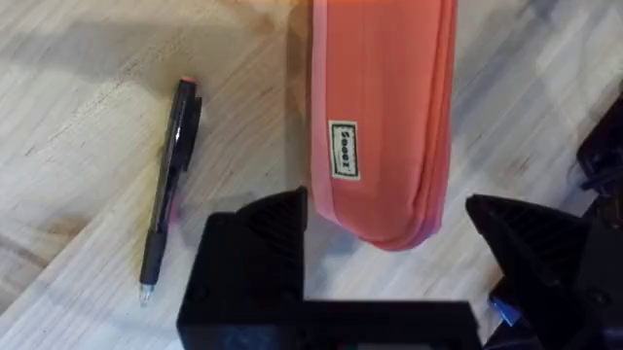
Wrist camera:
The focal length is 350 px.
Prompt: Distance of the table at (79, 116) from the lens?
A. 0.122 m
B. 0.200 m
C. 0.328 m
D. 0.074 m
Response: B. 0.200 m

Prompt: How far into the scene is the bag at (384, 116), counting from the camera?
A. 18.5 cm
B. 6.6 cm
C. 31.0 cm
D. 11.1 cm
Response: A. 18.5 cm

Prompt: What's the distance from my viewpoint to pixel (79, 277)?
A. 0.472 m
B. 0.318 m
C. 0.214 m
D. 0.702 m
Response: C. 0.214 m

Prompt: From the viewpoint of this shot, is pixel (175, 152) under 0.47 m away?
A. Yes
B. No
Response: A. Yes

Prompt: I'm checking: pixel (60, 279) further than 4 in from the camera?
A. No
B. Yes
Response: B. Yes

